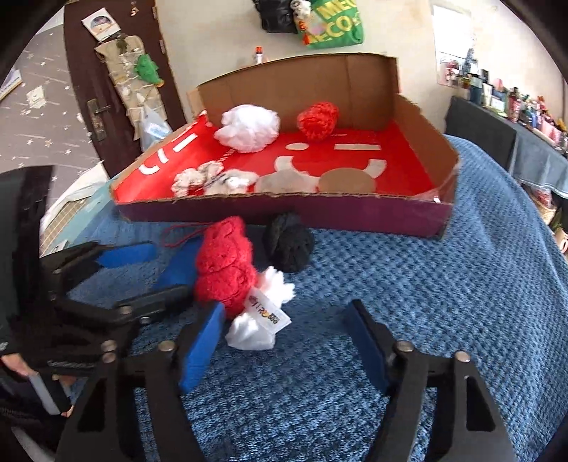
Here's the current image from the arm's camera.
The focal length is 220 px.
> Along the camera axes (x right, y down, z forward), how far is the black pompom from the camera in each direction? Give signed values in cm.
0.3, -0.1, 13.6
> Measured from the camera, what are the coordinates of the red knitted soft toy along x right, y down, z forward? Please use cm.
-3.4, 1.1, 12.3
> Measured from the camera, what are the coordinates of the printed tag along x right, y down, z forward? Please use cm.
-1.0, 3.5, 10.5
